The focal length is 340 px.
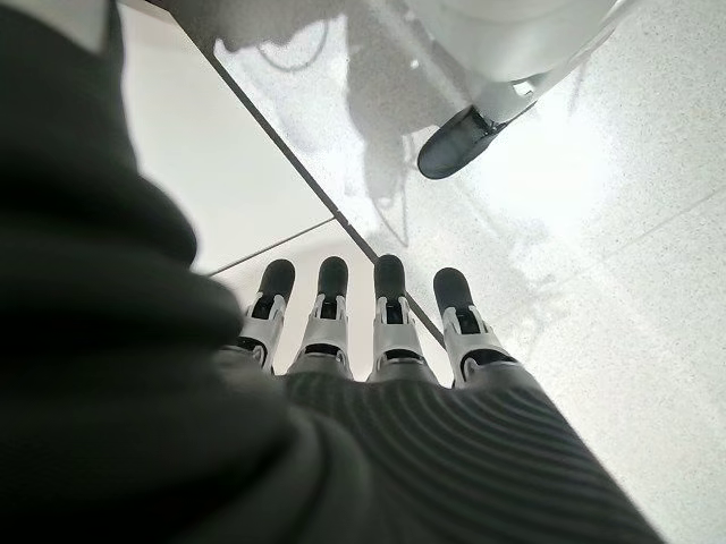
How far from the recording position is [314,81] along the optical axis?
57.4 centimetres

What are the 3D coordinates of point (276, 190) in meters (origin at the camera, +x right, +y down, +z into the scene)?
(-0.079, -0.111, 0.448)

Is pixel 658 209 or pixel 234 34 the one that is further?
pixel 234 34

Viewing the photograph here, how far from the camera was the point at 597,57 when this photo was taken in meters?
0.422

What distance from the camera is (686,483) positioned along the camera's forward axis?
1.708ft

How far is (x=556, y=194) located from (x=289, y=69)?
0.472 m

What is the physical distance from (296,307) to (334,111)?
389mm

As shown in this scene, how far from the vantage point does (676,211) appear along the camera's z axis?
435 millimetres

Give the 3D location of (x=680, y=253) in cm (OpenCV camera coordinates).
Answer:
(45.9, -2.8, 44.6)

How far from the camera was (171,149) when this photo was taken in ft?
1.145

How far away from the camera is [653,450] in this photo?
529mm

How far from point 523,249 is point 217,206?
1.470ft

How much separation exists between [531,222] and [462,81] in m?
0.238

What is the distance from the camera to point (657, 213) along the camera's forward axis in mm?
443

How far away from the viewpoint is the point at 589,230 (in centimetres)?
48.1

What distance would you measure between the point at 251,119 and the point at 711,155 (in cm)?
61.3

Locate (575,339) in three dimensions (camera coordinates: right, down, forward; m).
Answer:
(0.375, 0.102, 0.529)

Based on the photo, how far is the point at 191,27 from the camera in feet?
1.954

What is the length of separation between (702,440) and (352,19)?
85.1 centimetres

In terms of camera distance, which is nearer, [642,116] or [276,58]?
[642,116]
